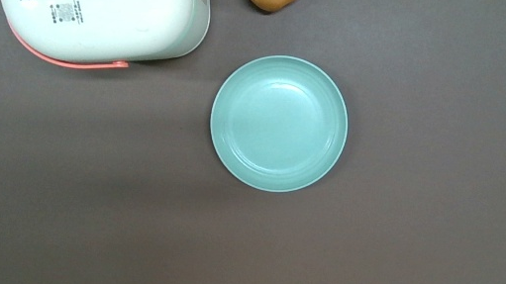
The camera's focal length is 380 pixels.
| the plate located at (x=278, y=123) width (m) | 0.199 |
